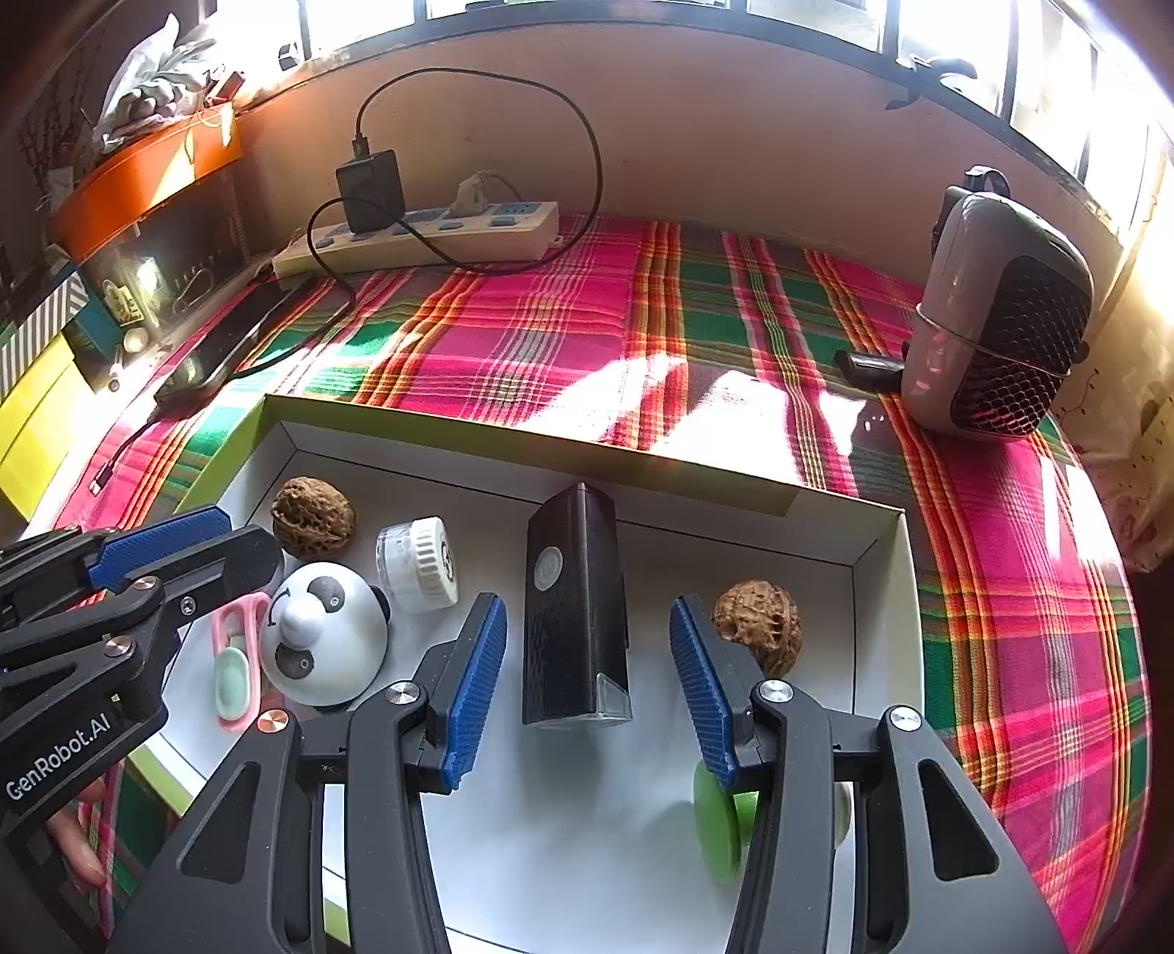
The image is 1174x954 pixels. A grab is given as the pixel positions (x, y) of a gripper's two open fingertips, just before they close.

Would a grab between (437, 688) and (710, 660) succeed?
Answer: Yes

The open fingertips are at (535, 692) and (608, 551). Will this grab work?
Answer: No

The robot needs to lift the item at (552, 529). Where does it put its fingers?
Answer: [[489, 616], [659, 616]]

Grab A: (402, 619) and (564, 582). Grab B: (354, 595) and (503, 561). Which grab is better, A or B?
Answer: B

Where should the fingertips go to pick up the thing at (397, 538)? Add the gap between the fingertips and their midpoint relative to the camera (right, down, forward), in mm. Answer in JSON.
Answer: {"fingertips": [[366, 596], [492, 572]], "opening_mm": 43, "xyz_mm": [-49, 29, 134]}

